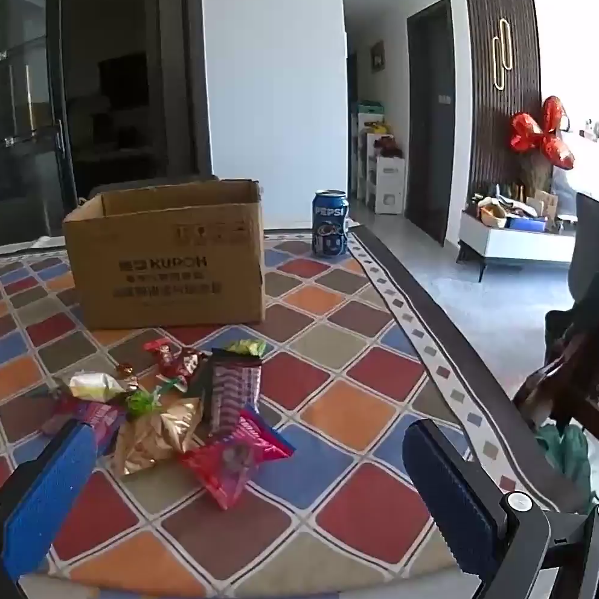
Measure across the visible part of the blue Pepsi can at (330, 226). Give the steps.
Real size ≈ 11.2 cm
Edges: (330, 190), (330, 256)
Size in pixels = 256 - 190 = 66 px
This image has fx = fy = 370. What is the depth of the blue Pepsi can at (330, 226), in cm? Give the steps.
Depth = focal length · real size / size in pixels = 370 · 11.2 / 66 = 62.8 cm
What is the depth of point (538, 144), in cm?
181.9
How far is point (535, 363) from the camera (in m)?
1.387
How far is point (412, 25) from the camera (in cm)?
244.7
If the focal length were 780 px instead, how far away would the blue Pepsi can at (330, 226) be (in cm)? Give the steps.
Depth = focal length · real size / size in pixels = 780 · 11.2 / 66 = 132.4 cm
